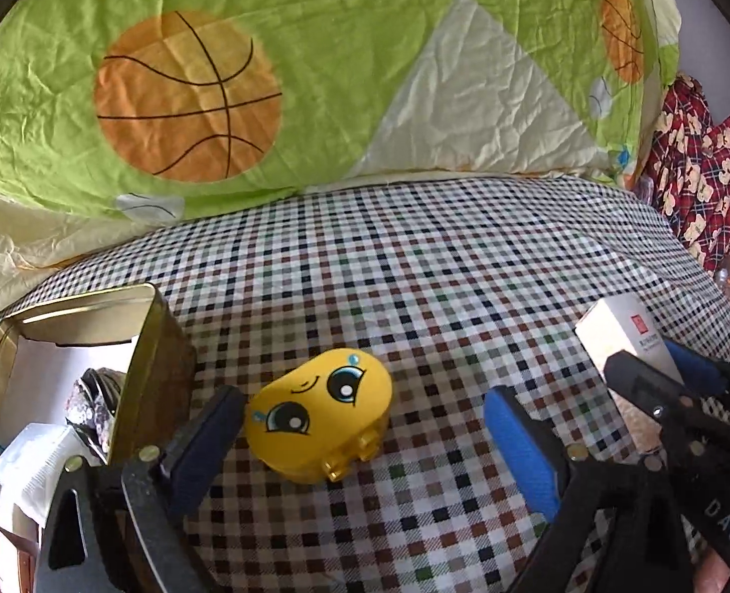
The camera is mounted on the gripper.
When you look at this picture and think about how far things are from the camera, which would you say is nearer, the spot at (298, 49) or the spot at (456, 80)? Answer in JSON. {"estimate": "spot at (298, 49)"}
Which is further off, the spot at (205, 113) or the spot at (399, 446)? Answer in JSON. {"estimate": "spot at (205, 113)"}
I want the one farther from the camera, the spot at (461, 447) or the spot at (381, 207). Answer in JSON. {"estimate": "spot at (381, 207)"}
Tell me how far into the scene the spot at (412, 123) sits, measured from the camera. Give it in metres. No need to be exact. Answer in JSON. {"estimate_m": 0.25}
What is the distance between the spot at (205, 113) and the spot at (412, 123), measured point to point in metres? No need to be exact. Answer in JSON. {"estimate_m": 0.18}
What is the distance between the spot at (399, 446) and the spot at (298, 49), measured point to point in metres? No need to be exact. Answer in JSON. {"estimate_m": 0.27}
Determine the distance from the spot at (456, 80) to the spot at (381, 207). Give it in metres. No need to be exact. Answer in JSON. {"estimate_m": 0.15}
